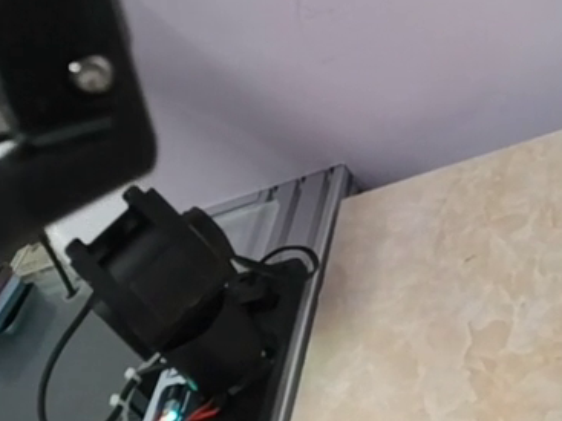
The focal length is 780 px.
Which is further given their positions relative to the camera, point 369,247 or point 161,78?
point 161,78

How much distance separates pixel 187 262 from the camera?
0.453 metres

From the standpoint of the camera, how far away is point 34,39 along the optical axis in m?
0.121

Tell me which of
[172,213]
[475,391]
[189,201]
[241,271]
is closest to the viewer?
[475,391]

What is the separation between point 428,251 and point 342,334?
83 millimetres

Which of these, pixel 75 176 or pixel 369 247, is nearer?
pixel 75 176

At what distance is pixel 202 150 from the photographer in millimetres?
715

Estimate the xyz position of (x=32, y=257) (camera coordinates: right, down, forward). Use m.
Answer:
(-0.279, 0.053, 0.862)

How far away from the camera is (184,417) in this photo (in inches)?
20.94

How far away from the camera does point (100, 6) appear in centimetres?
12.6

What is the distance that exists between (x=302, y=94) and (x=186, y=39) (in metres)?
0.107

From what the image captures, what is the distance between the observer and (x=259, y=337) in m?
0.530

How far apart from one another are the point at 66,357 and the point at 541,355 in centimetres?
43.9

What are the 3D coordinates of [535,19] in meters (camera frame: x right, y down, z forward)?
(0.187, -0.142, 0.551)

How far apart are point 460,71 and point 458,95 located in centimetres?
2.3

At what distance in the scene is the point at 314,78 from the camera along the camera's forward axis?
0.635 meters

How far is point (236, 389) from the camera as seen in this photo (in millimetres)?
515

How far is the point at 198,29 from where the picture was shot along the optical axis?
2.069ft

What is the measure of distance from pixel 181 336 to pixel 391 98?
26.9 cm

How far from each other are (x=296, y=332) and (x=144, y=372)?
0.139m

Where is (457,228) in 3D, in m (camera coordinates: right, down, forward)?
(0.123, 0.013, 0.538)

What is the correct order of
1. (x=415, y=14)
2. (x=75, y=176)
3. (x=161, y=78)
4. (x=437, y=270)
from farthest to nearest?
(x=161, y=78) > (x=415, y=14) > (x=437, y=270) > (x=75, y=176)

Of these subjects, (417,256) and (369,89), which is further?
(369,89)
